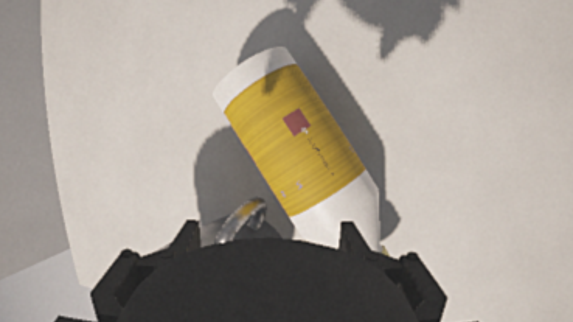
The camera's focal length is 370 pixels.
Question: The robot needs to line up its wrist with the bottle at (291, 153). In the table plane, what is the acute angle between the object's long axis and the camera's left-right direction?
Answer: 55°

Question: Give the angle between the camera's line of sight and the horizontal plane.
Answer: 69°

